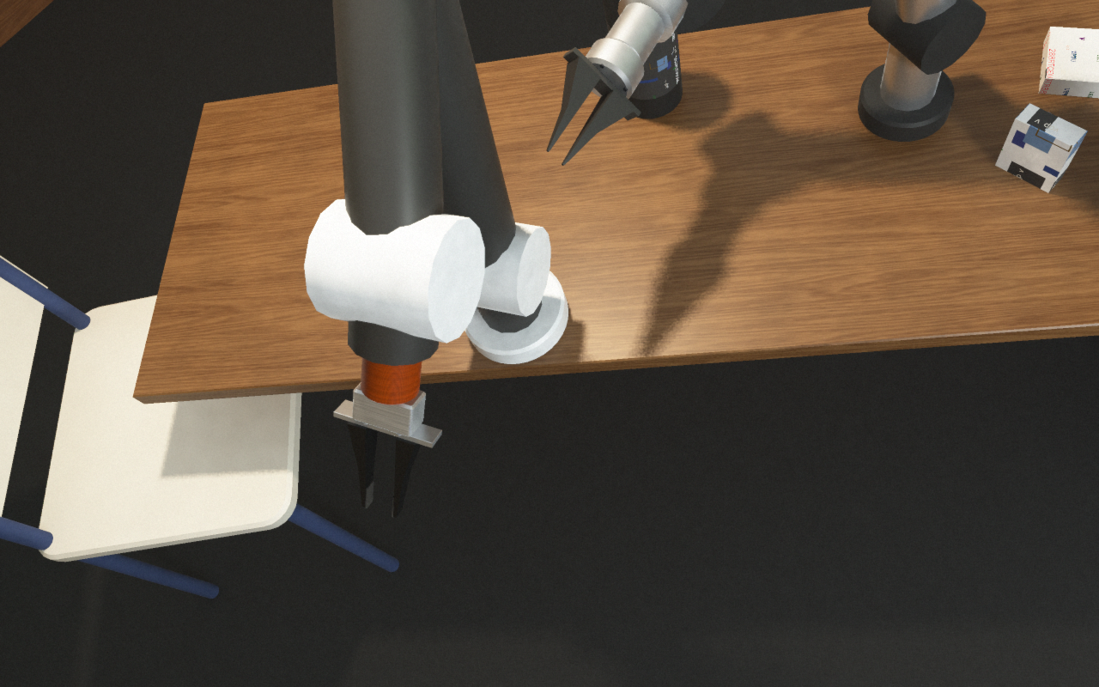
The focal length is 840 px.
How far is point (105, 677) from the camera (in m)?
1.653
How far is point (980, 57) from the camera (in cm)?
111.4
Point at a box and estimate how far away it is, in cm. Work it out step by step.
Pixel: (1040, 147)
Opposite edges: (1023, 178), (1055, 116)
Size in pixels = sqrt((1055 - 1023)**2 + (178 - 116)**2) = 70 px
Real size ~ 8.5 cm
Depth = focal length * real size / size in pixels = 840 * 8.5 / 70 = 102.0 cm
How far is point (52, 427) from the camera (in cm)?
194.1
